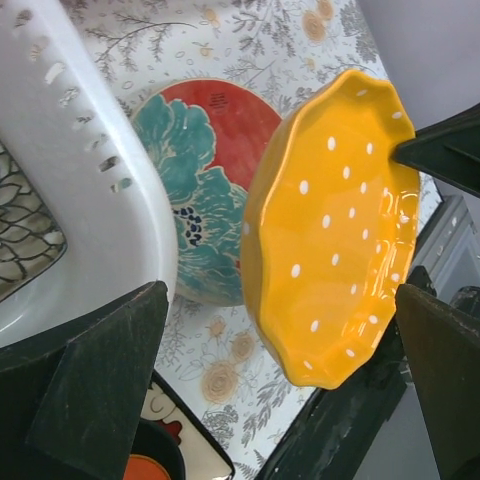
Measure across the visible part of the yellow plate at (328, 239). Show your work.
True span ≈ 17.3 cm
Edge pixels: (313, 385), (346, 72)
Span in pixels = √((346 − 313)² + (385 − 72)²) = 315 px
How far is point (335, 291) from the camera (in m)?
0.263
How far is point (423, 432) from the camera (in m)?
0.612
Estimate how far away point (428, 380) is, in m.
0.114
